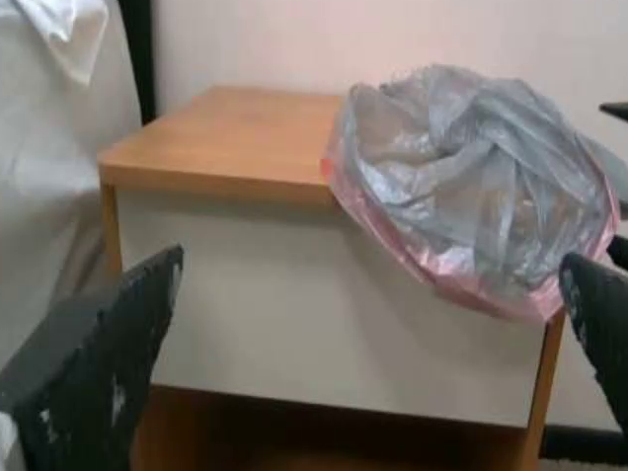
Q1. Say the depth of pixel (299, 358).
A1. 42.2 centimeters

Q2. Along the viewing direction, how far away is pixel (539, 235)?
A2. 32.2 centimeters

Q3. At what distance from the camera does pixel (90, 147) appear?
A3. 49.7 centimeters

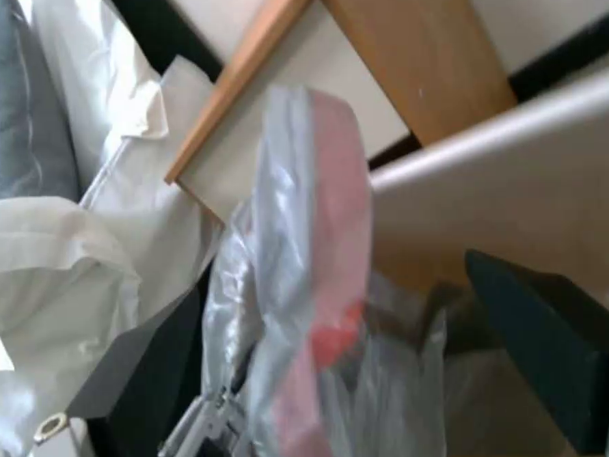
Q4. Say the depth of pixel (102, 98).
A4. 65.9 centimeters

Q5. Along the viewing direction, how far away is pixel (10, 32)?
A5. 58.6 centimeters

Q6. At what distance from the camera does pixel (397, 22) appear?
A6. 35.6 centimeters

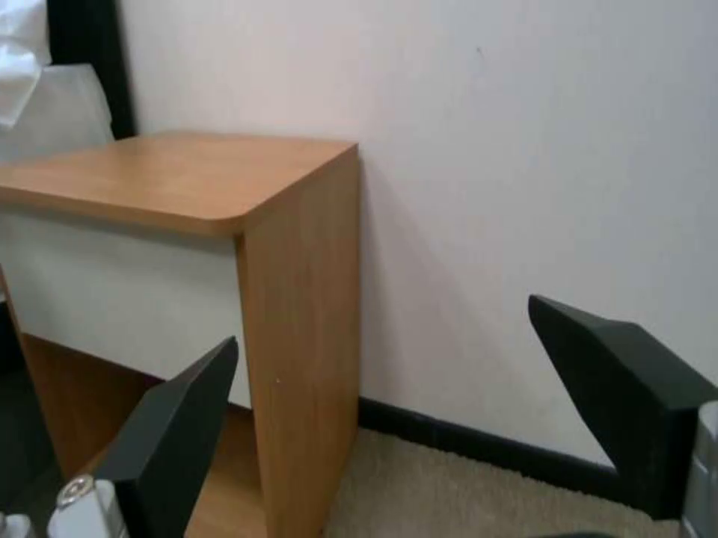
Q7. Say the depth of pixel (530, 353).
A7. 59.4 centimeters

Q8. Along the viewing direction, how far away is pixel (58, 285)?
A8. 42.2 centimeters

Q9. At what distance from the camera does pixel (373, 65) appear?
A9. 54.9 centimeters

